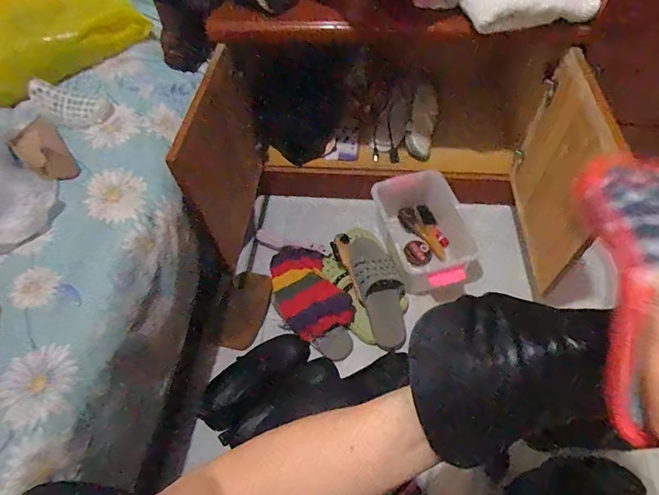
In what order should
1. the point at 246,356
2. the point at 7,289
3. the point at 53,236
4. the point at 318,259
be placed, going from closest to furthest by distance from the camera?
1. the point at 7,289
2. the point at 53,236
3. the point at 246,356
4. the point at 318,259

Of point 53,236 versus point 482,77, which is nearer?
point 53,236

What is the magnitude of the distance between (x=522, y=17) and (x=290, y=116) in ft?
1.845

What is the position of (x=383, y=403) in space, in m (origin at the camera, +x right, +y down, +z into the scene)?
(0.042, 0.122, 0.320)

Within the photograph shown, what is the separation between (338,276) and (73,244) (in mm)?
561

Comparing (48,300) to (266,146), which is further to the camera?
(266,146)

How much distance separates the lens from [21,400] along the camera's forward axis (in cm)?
51.2

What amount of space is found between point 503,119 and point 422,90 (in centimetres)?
21.5

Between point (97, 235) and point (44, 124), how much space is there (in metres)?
0.257

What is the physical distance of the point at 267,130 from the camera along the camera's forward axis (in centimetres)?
102.5

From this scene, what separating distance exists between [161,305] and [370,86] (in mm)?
753

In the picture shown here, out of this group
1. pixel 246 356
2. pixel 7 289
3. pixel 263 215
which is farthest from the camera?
pixel 263 215

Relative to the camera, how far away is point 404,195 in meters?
1.077

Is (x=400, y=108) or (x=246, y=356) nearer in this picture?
(x=246, y=356)

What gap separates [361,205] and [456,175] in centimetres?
28.7

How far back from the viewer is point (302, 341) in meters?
0.951

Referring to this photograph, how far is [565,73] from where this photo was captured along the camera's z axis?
78.7 centimetres

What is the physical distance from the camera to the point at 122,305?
64.0 centimetres

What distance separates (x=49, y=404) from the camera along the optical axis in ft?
1.720

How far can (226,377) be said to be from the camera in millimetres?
883

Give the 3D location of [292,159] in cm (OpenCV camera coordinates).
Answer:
(-10.4, -24.7, 114.6)

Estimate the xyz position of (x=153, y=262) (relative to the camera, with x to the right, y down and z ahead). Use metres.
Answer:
(-0.295, 0.024, 0.684)

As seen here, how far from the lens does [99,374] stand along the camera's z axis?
22.49 inches
